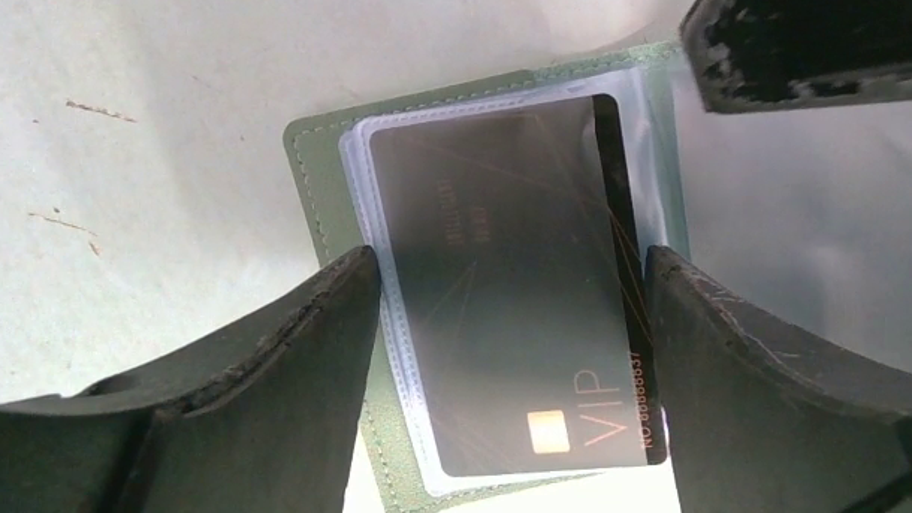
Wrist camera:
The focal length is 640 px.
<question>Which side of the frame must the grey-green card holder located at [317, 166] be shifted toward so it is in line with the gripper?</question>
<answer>right</answer>
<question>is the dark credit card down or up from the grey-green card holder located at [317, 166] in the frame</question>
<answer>down</answer>
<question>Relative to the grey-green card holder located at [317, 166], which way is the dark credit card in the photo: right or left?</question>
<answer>right</answer>
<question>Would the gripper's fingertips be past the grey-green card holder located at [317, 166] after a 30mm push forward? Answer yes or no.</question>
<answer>yes</answer>
